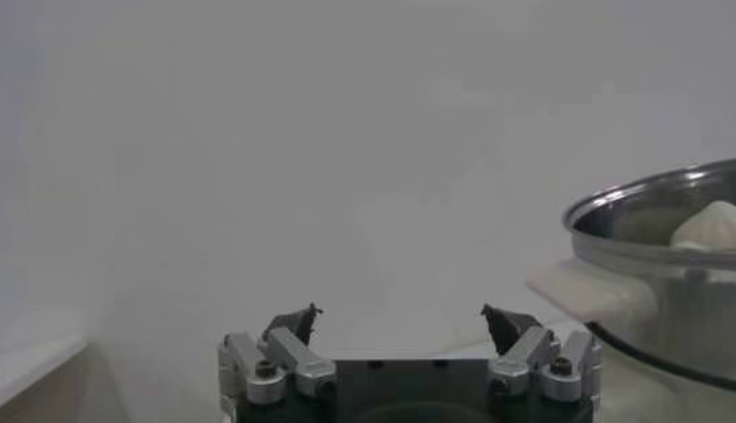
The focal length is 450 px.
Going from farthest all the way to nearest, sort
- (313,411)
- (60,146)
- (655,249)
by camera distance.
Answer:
(60,146), (655,249), (313,411)

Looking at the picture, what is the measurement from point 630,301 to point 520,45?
0.47m

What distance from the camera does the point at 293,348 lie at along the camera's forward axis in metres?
0.17

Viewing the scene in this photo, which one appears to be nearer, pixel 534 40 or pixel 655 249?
pixel 655 249

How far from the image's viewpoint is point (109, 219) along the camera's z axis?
2.081ft

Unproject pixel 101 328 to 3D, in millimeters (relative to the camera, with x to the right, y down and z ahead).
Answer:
(-392, 172, 660)

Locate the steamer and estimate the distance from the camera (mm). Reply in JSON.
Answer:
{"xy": [701, 289], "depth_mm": 219}

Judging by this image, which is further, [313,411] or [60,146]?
[60,146]

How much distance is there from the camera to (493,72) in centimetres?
62.6

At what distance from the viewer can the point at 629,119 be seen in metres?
0.65

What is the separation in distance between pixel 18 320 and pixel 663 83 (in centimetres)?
100.1

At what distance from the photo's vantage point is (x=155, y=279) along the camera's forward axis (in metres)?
0.65

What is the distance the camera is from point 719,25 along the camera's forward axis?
0.63m

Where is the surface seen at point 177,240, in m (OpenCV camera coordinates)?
(-0.273, 0.041, 0.643)

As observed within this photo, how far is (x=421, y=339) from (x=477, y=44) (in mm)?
437

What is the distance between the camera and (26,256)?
0.64m

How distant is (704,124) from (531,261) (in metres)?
0.33

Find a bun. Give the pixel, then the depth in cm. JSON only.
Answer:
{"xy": [727, 226], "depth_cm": 34.7}

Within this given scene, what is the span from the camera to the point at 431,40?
616 mm
